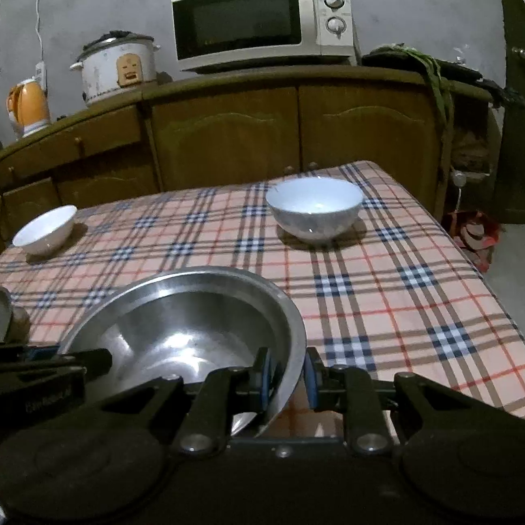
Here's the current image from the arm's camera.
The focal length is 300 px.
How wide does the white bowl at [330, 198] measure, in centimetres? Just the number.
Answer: 10.7
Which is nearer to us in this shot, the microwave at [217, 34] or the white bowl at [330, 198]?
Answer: white bowl
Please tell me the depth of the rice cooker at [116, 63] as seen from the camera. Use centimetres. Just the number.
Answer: 63.9
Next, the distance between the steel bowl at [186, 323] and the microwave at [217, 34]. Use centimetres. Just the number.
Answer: 75.7
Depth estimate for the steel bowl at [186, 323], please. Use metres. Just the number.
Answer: 0.212
